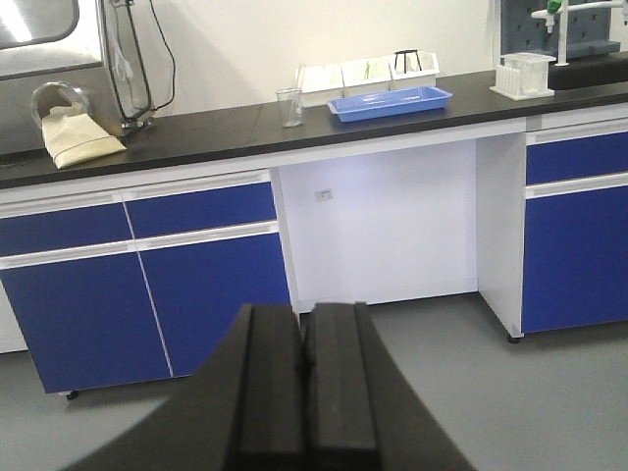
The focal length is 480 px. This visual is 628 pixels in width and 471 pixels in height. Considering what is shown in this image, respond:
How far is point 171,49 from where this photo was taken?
1.809 meters

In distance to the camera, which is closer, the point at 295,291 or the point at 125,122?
the point at 125,122

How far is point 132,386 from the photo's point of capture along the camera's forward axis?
1.555 meters

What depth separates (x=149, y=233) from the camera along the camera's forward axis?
1.289 metres

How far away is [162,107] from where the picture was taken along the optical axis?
1.830 meters

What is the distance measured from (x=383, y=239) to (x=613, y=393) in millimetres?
778

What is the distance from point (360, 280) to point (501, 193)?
57.9 centimetres

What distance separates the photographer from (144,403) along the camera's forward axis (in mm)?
1474

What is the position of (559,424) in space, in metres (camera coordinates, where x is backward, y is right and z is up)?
(-1.195, 0.642, -0.514)

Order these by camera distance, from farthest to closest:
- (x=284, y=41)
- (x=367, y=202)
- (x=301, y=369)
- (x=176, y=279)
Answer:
(x=284, y=41) → (x=367, y=202) → (x=176, y=279) → (x=301, y=369)

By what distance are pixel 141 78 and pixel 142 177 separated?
2.078ft

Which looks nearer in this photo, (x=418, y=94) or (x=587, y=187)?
(x=587, y=187)

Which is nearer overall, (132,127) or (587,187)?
(587,187)

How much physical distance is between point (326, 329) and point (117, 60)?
5.402 feet

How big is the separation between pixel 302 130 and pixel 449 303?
896 mm

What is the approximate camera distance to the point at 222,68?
183.4 centimetres

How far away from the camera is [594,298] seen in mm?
1369

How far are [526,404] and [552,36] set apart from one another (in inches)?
50.47

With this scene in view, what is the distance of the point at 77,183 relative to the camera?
1221 millimetres

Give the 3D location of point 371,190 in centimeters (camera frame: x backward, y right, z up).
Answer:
(-162.3, 24.0, 8.6)

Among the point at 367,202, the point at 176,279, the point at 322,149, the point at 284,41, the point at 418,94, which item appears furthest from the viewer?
the point at 284,41

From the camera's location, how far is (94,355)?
55.41 inches

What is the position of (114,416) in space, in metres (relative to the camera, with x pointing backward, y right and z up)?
(-1.442, -0.551, -0.594)
